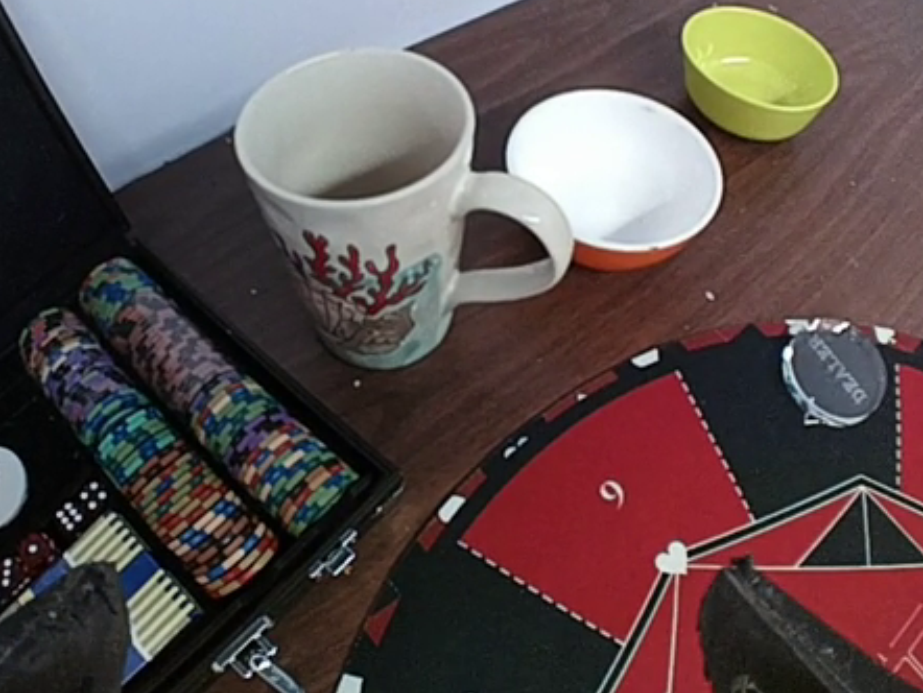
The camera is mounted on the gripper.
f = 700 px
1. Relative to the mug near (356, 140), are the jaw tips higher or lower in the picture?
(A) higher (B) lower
(B) lower
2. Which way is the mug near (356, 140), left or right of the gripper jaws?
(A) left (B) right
(A) left
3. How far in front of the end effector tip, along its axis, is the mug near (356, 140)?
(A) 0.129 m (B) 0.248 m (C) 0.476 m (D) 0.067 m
(B) 0.248 m
